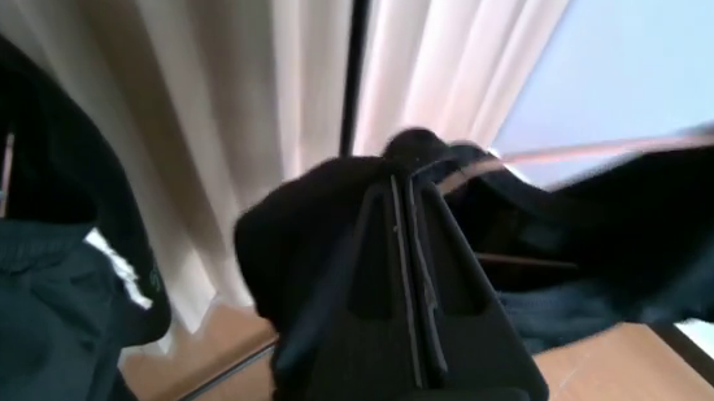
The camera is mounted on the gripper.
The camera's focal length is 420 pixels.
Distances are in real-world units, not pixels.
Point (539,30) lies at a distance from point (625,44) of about 0.23 m.
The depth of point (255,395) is 1.17 m.
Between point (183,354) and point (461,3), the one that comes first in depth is point (461,3).
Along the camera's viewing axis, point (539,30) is 1.24 m out.
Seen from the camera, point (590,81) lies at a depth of 1.27 m.
